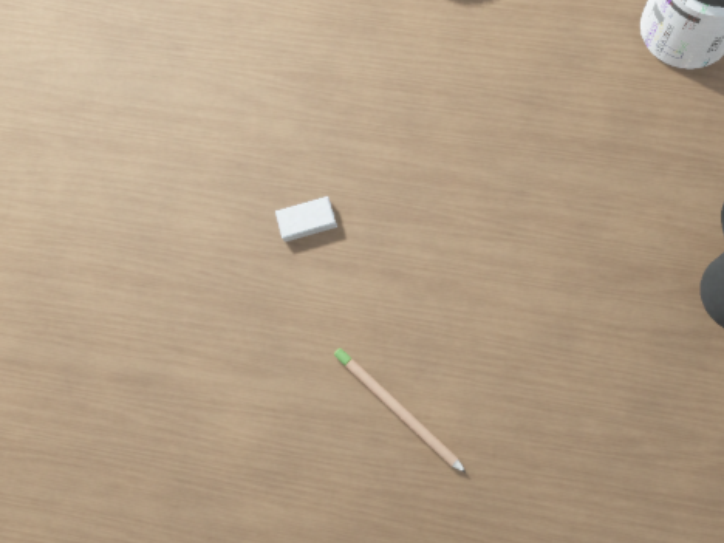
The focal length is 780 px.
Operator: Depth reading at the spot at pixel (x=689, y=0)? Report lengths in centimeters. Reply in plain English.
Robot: I'd estimate 61.2 cm.
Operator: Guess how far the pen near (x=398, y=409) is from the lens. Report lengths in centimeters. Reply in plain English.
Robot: The pen near (x=398, y=409) sits about 63.7 cm away.
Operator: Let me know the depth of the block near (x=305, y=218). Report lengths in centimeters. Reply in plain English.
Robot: It's 68.2 cm away.
